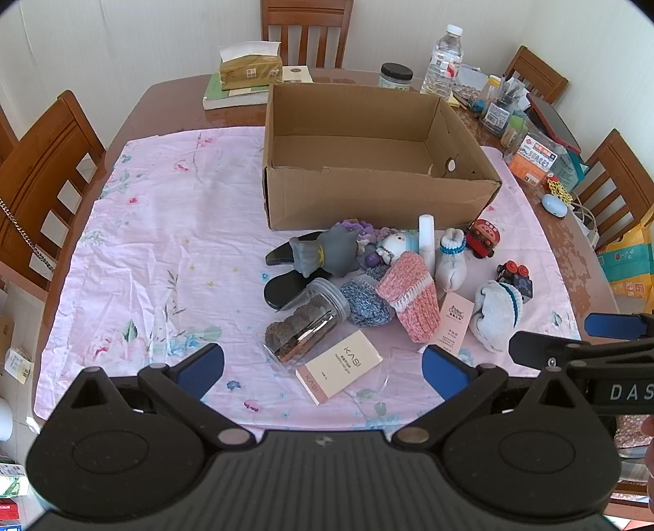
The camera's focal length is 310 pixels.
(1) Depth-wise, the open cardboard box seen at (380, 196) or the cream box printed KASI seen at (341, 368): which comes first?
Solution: cream box printed KASI
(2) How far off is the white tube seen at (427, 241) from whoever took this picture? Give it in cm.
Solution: 32.3
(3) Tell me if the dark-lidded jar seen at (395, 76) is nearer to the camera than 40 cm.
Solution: no
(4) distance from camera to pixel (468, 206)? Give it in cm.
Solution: 36.1
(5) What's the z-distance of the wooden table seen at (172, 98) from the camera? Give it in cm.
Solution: 55.4
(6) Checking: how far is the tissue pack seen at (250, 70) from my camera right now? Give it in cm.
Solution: 50.6
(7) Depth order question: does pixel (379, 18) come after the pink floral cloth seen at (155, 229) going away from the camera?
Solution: yes
